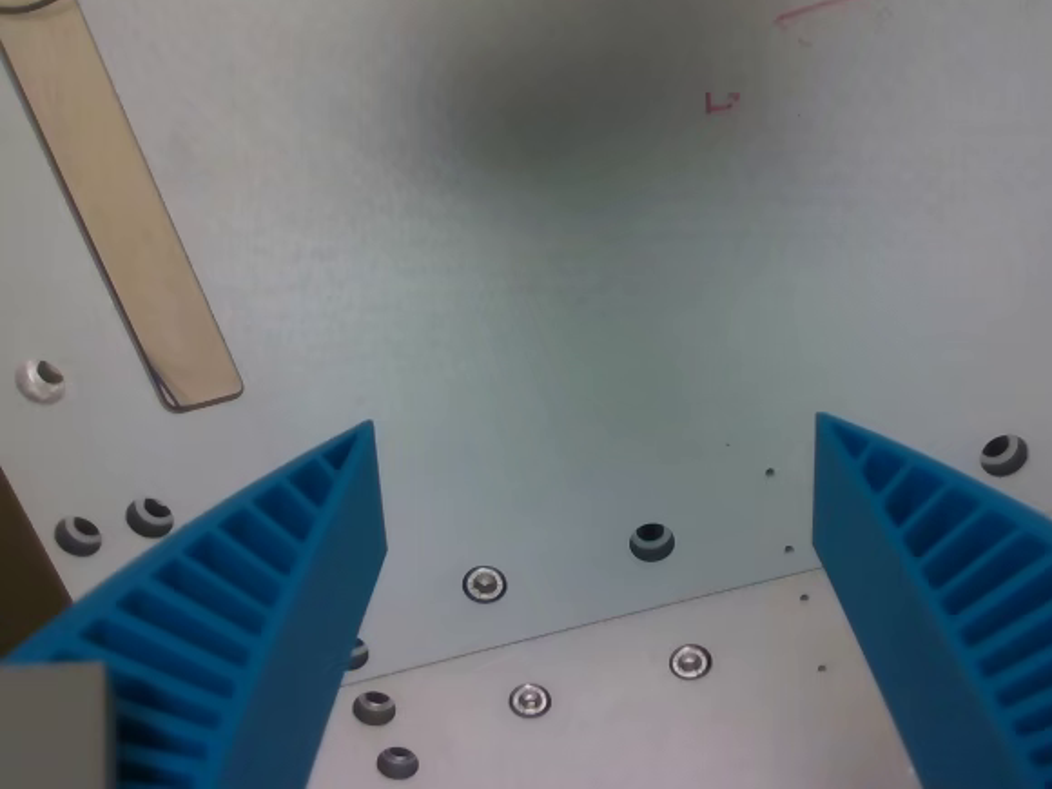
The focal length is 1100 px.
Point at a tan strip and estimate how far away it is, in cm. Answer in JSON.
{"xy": [118, 191], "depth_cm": 38.2}
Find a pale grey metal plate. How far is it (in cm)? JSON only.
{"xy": [581, 245], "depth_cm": 39.3}
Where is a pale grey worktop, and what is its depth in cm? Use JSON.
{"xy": [597, 282], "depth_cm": 39.8}
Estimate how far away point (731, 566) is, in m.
0.450
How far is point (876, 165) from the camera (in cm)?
38.2
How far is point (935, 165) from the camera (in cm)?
38.3
